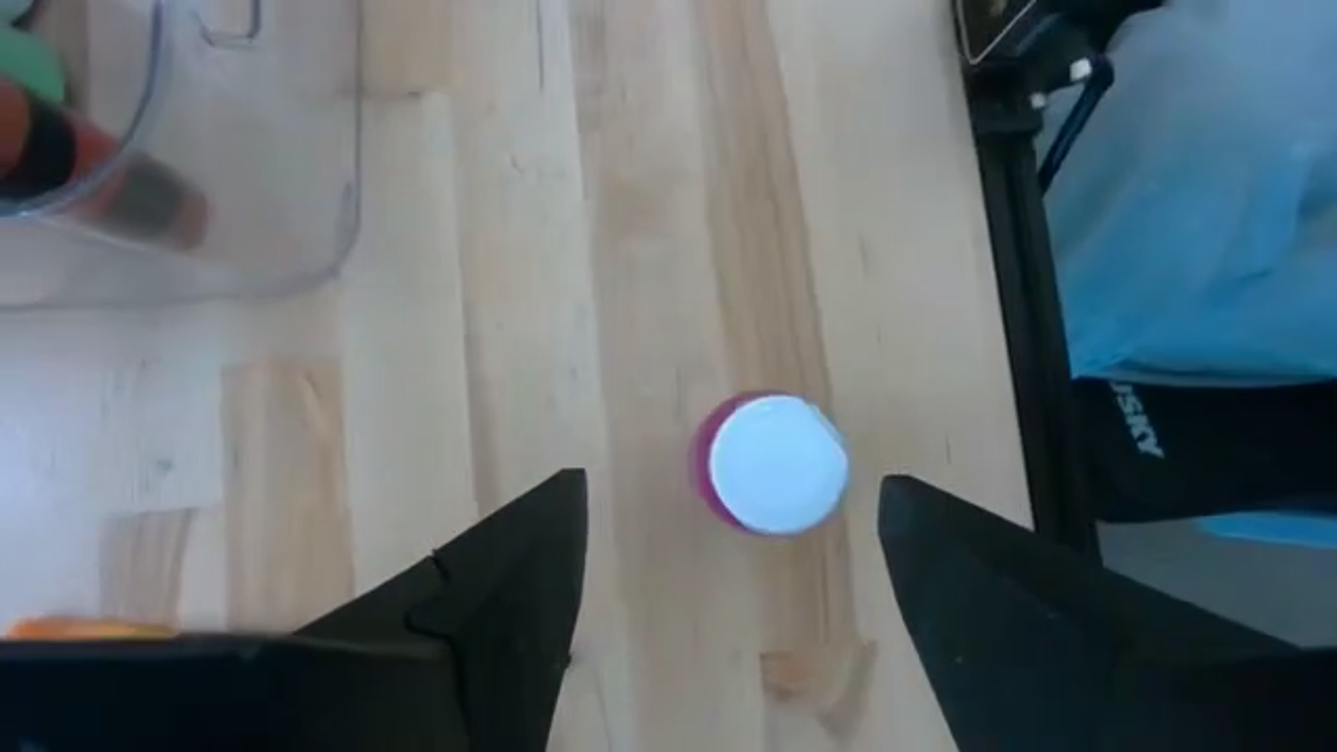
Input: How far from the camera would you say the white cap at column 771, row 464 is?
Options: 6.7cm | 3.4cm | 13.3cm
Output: 13.3cm
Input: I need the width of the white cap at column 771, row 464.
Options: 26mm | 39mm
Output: 26mm
